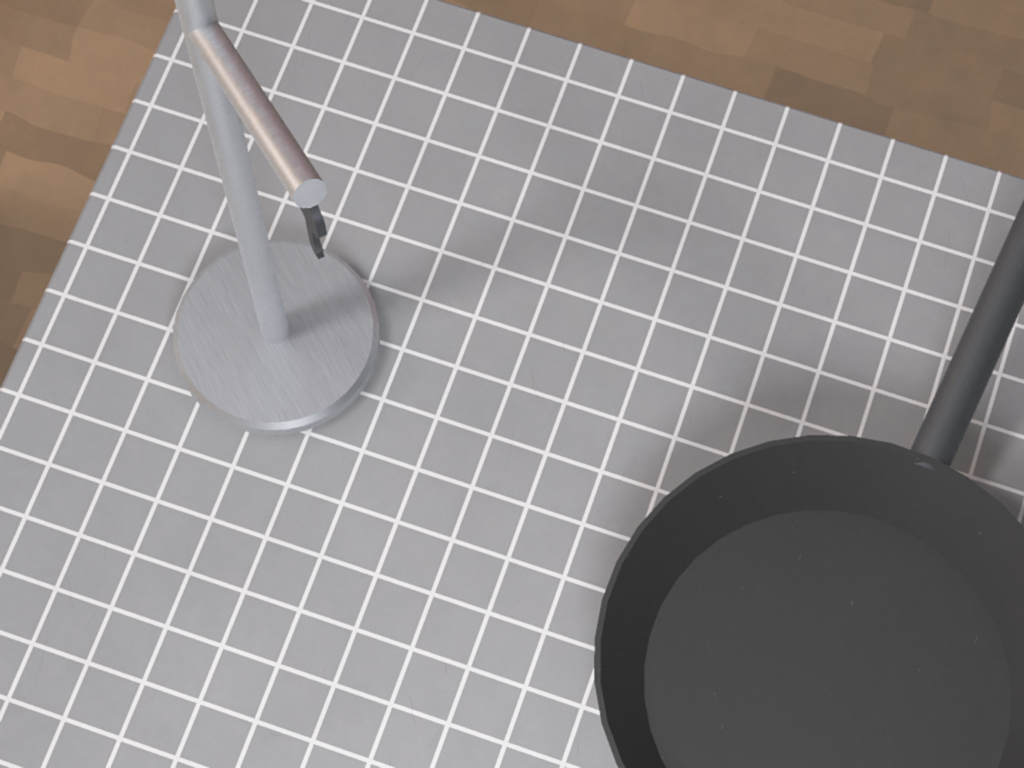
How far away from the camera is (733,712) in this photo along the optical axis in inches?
45.05

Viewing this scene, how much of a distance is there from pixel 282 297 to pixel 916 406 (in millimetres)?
343

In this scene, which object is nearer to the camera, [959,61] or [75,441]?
[75,441]

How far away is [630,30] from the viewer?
198.1 cm

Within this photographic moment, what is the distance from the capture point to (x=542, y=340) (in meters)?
1.222

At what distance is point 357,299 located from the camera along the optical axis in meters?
1.215

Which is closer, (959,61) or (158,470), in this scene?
(158,470)

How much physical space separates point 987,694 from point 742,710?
124 mm

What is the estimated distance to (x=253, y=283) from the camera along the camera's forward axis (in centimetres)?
113.3

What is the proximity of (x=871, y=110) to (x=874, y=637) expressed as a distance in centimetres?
88.3

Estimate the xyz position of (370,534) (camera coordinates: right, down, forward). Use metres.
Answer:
(-0.074, 0.078, 1.182)

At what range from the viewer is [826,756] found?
1.136m

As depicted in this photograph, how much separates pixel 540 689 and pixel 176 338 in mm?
269

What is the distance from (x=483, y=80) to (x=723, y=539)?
299 millimetres

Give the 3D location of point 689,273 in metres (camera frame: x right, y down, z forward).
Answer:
(0.097, -0.060, 1.236)

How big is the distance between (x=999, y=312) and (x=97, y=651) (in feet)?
1.615

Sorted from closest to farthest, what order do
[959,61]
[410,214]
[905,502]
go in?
[905,502] → [410,214] → [959,61]

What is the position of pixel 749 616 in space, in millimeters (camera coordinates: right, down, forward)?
(122, 119, 1162)

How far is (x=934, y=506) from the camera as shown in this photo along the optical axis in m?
1.162

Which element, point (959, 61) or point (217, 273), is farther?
point (959, 61)

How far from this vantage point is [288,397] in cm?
119.4

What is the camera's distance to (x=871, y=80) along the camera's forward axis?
1.964 metres

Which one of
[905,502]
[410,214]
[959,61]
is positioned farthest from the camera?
[959,61]
